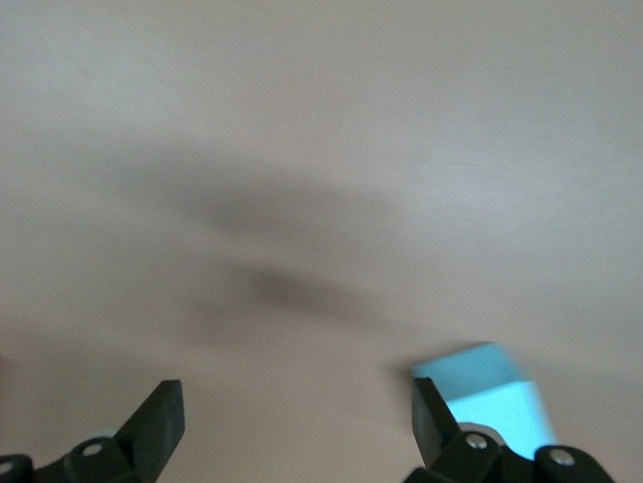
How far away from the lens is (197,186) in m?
0.283

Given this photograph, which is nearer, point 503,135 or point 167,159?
point 503,135

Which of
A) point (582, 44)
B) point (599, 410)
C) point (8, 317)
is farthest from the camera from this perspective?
point (8, 317)

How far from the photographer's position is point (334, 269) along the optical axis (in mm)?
281

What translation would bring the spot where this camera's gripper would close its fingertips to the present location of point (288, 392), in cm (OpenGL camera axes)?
(-1.6, -5.5, -13.4)

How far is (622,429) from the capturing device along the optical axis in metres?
0.275

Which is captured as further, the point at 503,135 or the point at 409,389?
the point at 409,389

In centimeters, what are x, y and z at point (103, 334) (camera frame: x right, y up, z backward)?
(-17.5, -7.3, -30.8)

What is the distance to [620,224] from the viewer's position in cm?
25.6

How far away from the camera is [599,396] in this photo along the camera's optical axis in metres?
0.273

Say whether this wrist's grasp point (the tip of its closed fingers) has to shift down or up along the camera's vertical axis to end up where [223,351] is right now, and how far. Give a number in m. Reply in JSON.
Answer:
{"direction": "down", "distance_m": 0.024}

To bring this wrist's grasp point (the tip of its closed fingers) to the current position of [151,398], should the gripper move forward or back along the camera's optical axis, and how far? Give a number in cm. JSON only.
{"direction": "back", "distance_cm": 3.3}

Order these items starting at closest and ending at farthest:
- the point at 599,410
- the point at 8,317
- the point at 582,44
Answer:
the point at 582,44
the point at 599,410
the point at 8,317

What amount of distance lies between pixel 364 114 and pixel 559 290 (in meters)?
0.181

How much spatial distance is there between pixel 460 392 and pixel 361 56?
0.224 metres

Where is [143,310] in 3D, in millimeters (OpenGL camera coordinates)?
(-141, -52, -301)

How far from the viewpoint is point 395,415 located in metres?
0.291

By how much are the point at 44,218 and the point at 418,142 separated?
0.288 meters

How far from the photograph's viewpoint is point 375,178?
10.59 inches

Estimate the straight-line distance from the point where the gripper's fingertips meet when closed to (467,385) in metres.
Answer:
0.129

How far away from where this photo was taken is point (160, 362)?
30.6cm

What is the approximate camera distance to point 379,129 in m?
0.264

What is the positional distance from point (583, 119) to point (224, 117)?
0.787ft

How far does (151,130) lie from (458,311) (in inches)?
10.12

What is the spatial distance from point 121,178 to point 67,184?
44mm

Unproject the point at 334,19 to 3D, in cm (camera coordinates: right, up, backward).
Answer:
(0.7, 14.9, -25.7)

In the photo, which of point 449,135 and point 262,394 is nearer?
point 449,135
